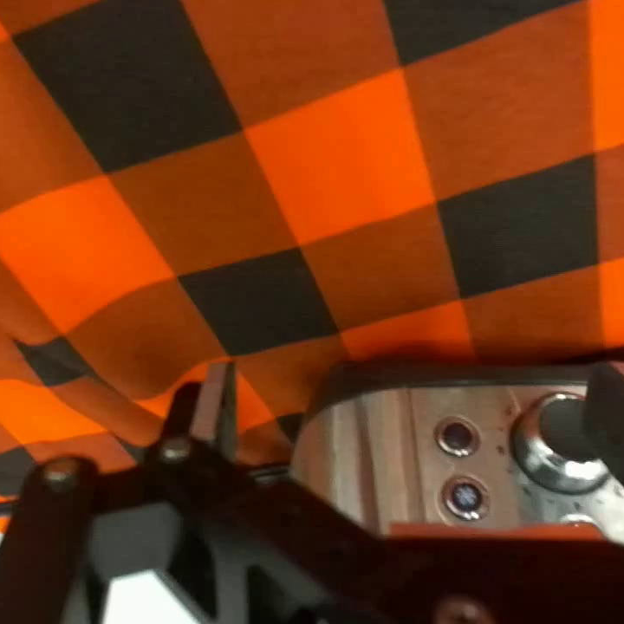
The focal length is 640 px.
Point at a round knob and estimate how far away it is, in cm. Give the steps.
Pixel: (555, 456)
Opposite edges: (539, 400), (572, 493)
Apparent span = sqrt((572 - 539)^2 + (493 - 400)^2) = 99 px
Real span: about 2.8 cm
Distance from the camera = focal length * real span / apparent span = 640 * 2.8 / 99 = 18.1 cm
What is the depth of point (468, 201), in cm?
16.9
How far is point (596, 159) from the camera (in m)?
0.159
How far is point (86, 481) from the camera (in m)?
0.106
